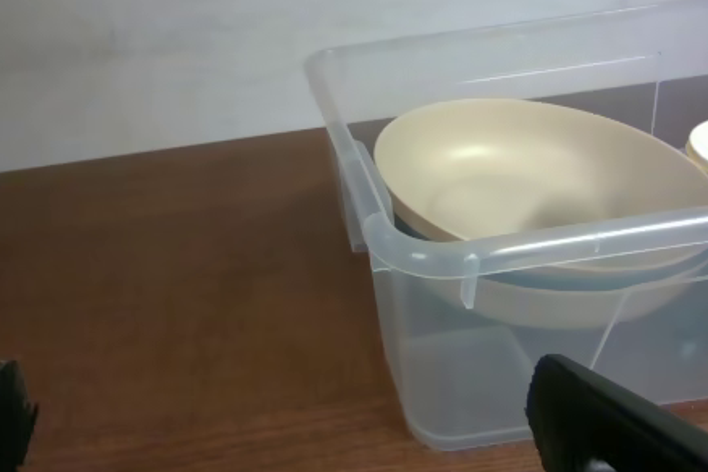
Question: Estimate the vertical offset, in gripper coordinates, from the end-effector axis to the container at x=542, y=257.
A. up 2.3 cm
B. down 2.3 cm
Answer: B. down 2.3 cm

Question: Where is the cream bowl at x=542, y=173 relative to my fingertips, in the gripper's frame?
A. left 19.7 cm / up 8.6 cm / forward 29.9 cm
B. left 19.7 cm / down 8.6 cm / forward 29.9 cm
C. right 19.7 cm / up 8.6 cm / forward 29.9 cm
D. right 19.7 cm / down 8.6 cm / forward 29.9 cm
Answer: D. right 19.7 cm / down 8.6 cm / forward 29.9 cm

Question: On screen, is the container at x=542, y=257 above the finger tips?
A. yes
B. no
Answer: A. yes

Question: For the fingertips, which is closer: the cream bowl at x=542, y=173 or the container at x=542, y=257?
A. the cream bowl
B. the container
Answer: B. the container

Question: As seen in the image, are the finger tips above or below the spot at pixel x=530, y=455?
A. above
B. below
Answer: A. above

